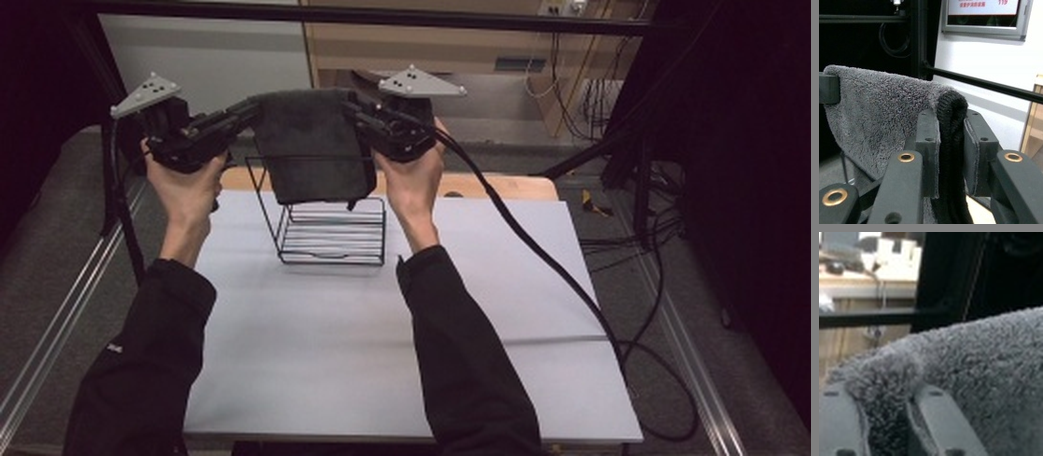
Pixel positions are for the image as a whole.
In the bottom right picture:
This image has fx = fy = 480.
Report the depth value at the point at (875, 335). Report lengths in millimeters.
~1731 millimeters.
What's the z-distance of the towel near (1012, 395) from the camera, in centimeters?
~14 centimeters.
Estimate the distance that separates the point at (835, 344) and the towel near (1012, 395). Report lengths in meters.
~1.56 meters.
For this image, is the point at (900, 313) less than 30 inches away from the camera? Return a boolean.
False
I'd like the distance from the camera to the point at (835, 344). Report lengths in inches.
~65 inches.
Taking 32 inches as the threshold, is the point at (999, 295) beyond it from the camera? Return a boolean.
True
